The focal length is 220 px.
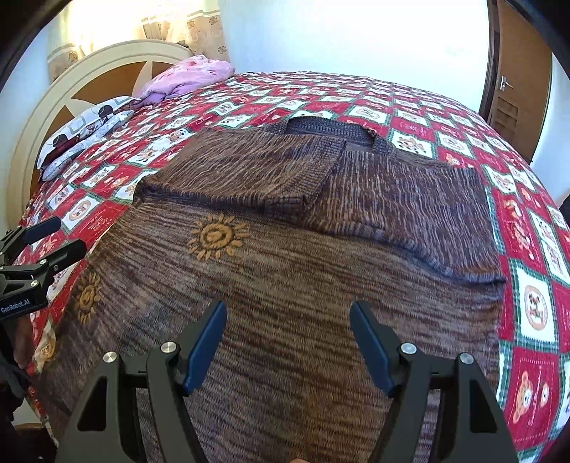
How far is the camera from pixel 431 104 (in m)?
0.513

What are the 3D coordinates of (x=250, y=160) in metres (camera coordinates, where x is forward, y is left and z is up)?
(0.248, 0.045, 0.102)

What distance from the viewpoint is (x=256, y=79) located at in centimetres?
86.7

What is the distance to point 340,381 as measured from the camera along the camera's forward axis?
10.5 cm

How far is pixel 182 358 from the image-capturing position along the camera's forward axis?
2.58 inches

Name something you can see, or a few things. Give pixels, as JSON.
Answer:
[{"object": "cream headboard", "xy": [88, 82]}]

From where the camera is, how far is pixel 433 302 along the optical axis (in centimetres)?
12.7

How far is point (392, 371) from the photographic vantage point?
0.061 metres

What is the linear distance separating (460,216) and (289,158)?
200 millimetres

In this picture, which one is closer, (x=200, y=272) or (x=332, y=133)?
(x=200, y=272)

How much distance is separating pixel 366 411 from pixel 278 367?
5.9cm

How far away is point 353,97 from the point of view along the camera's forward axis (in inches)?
18.70

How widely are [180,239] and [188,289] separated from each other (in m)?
0.055

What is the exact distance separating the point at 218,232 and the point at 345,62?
7.269ft

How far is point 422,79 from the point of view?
127.3 centimetres

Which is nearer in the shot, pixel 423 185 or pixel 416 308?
pixel 416 308

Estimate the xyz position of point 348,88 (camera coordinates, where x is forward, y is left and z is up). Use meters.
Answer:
(0.592, -0.210, 0.538)

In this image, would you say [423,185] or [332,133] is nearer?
[423,185]
